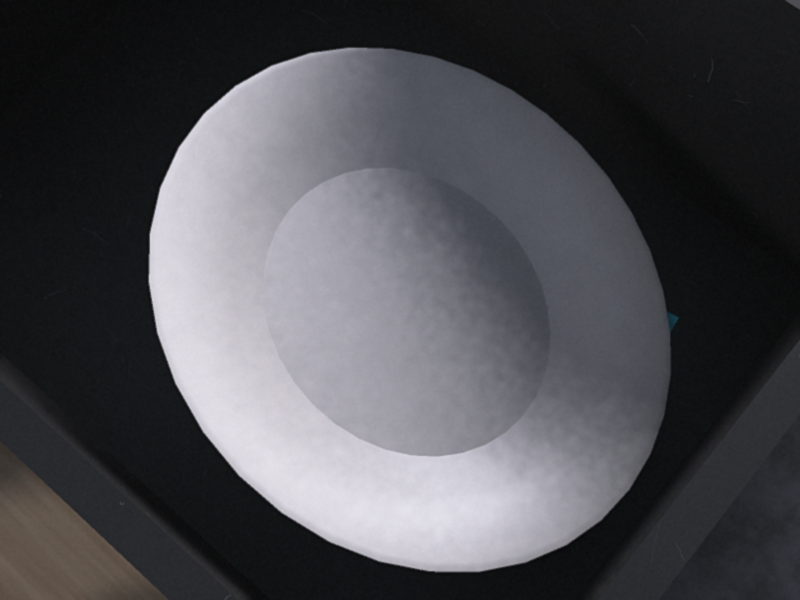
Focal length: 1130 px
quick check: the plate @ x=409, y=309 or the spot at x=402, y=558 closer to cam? The spot at x=402, y=558
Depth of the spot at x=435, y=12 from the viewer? Approx. 0.587 metres
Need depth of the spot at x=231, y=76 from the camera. Approx. 0.586 metres
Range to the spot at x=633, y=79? Approx. 0.504 metres
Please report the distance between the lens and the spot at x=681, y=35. Approx. 0.454 metres
